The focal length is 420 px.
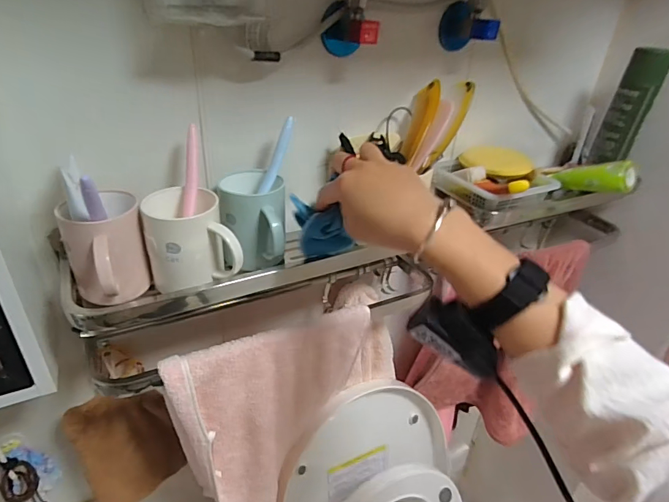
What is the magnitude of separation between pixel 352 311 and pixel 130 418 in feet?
1.123

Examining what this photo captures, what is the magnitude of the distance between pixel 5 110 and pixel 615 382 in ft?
1.801

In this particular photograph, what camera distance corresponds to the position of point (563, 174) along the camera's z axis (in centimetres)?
66.8

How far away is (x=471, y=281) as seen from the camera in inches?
12.26

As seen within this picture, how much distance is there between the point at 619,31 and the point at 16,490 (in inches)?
44.18

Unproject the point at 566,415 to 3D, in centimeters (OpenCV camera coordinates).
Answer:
(15.0, 10.8, 29.1)

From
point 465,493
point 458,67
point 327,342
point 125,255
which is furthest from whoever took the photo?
point 465,493

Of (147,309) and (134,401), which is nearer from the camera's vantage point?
(147,309)

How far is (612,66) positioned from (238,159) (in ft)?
2.142

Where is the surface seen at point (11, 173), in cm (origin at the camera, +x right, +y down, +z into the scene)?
(-32.9, -7.9, 39.7)

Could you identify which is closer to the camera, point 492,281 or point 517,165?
point 492,281

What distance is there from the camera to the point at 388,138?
0.587 m

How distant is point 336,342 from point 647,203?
1.890 ft

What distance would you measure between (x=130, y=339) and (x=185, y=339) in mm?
80

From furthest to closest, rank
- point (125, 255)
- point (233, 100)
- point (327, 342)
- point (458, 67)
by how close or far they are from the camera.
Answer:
point (458, 67) → point (327, 342) → point (233, 100) → point (125, 255)

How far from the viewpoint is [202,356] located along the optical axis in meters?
0.444

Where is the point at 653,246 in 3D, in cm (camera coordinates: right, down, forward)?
(52.0, -0.8, 74.5)

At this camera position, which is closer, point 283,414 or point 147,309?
point 147,309

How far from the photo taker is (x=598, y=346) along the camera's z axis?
0.284 meters

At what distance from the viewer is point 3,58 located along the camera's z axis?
0.362m

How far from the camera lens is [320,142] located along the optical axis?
0.570 metres

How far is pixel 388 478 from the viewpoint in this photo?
2.402 feet

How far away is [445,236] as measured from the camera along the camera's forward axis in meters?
0.320
